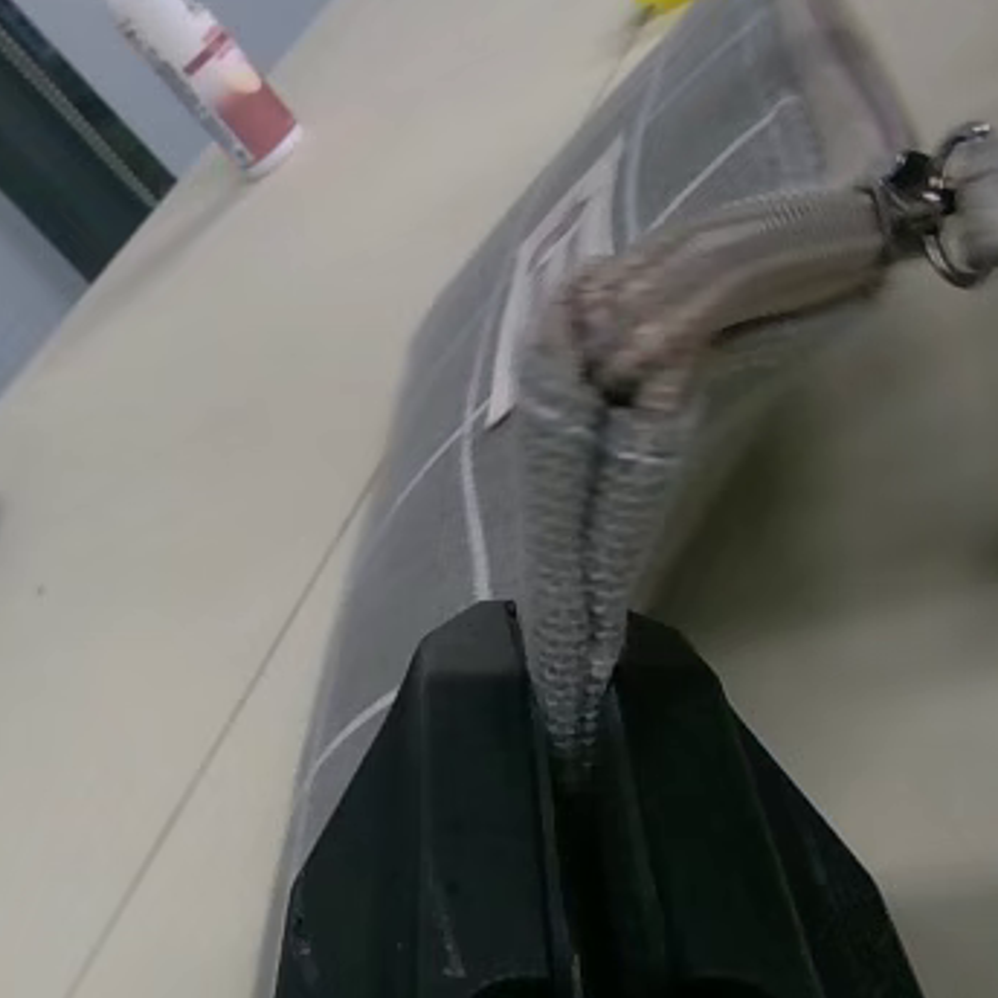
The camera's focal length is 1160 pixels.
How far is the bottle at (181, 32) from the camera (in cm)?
54.3
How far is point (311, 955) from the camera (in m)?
0.06
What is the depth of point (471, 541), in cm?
15.5
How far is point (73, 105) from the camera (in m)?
0.89
